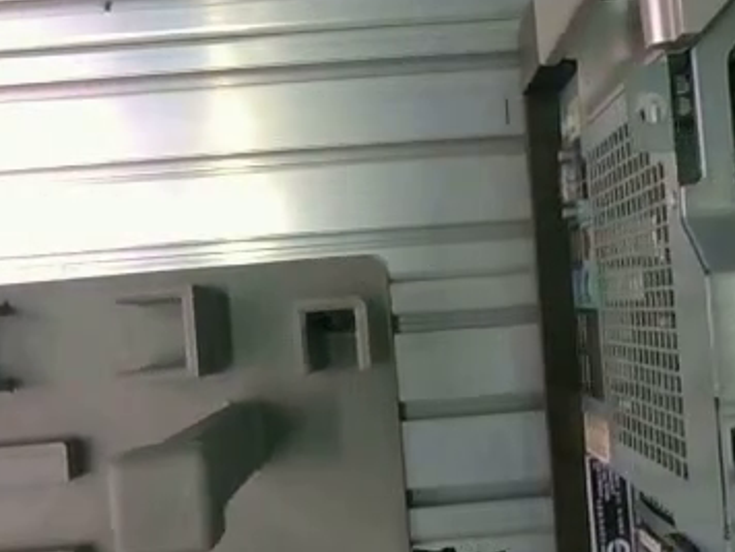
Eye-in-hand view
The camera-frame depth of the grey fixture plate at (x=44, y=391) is 37 cm.
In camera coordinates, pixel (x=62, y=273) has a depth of 38 cm.
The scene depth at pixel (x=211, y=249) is 38 cm.
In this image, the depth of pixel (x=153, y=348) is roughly 37 cm.
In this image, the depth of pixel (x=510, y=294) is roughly 37 cm.
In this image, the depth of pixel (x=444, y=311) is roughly 37 cm.
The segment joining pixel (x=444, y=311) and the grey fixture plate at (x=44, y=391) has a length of 18 cm.
